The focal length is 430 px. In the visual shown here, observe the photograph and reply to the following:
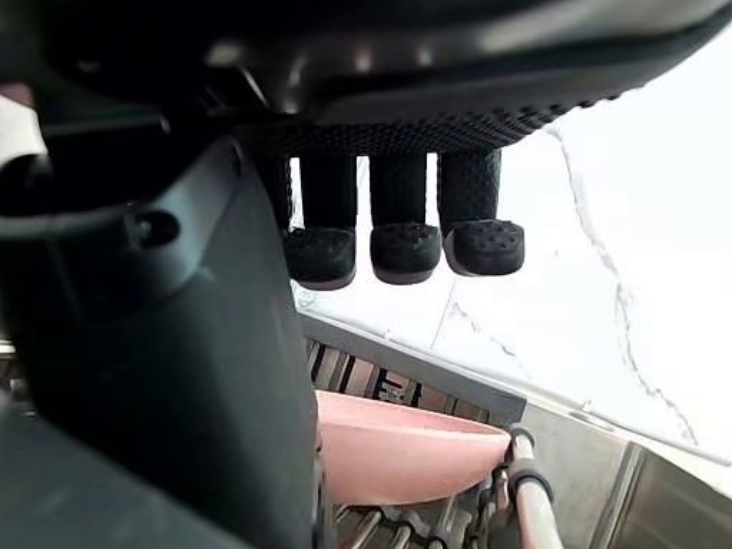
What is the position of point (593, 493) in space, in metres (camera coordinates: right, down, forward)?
(0.139, 0.134, 0.264)

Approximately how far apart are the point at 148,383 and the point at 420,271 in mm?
113

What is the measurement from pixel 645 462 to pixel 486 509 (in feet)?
0.629

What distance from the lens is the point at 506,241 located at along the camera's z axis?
0.451 ft

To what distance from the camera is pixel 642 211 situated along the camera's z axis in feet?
1.446

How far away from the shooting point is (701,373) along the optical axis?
40.1cm

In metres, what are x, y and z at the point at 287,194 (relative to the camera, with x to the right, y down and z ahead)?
(-0.021, -0.022, 0.117)

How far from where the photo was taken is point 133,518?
3.7 cm

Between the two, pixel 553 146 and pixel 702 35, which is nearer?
pixel 702 35

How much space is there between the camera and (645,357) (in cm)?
41.6

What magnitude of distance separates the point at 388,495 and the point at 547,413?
177mm

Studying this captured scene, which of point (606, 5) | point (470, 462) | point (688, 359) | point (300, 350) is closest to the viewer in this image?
point (606, 5)

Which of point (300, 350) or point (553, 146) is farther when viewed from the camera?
point (553, 146)

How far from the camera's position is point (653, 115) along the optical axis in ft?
1.490

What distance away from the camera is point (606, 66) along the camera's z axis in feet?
0.172

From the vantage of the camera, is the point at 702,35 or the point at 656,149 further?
the point at 656,149

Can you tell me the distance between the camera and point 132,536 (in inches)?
1.40

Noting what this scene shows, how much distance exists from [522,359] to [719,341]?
175 millimetres

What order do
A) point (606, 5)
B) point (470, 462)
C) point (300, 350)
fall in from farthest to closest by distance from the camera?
1. point (470, 462)
2. point (300, 350)
3. point (606, 5)

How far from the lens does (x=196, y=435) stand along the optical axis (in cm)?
4.7

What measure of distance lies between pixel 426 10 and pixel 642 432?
47.3cm

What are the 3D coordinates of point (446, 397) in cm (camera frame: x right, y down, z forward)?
(5.5, 8.4, 29.5)

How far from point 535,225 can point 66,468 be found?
0.482 m
